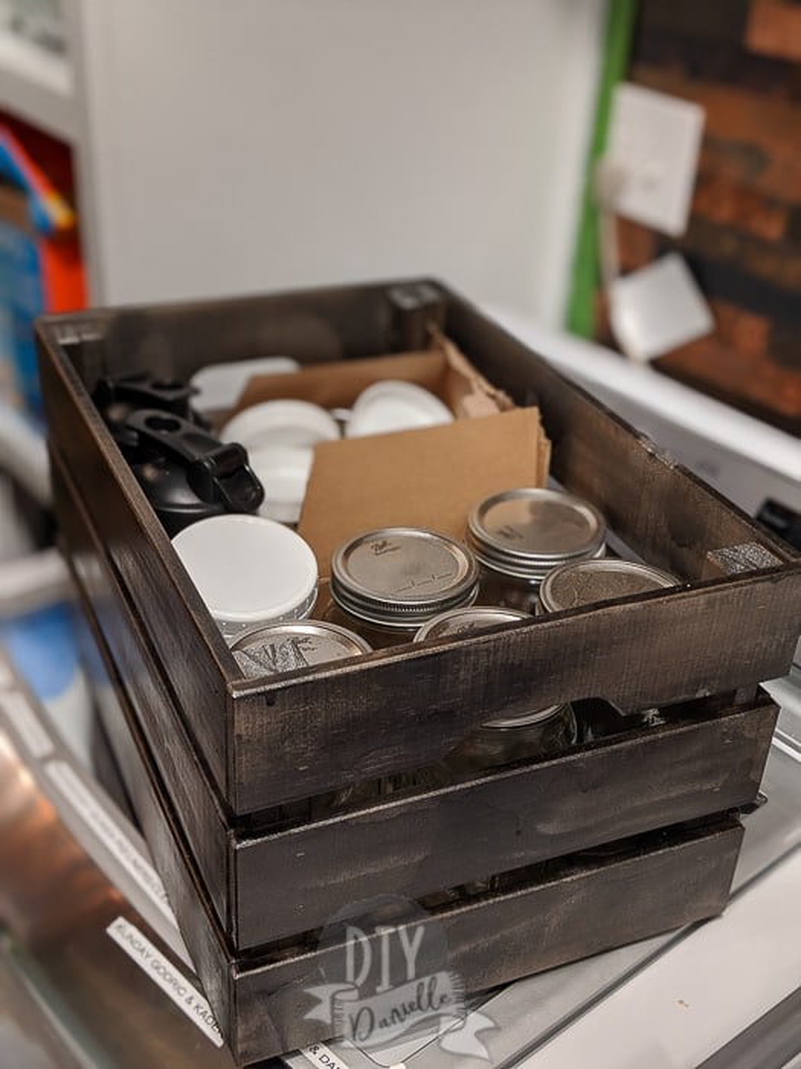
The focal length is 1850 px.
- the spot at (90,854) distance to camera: 122.6 cm
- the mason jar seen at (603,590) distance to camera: 111.6 cm
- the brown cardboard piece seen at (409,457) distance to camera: 126.0 cm
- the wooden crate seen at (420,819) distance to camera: 101.2 cm
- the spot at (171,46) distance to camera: 163.2 cm
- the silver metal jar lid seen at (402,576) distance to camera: 114.5 cm
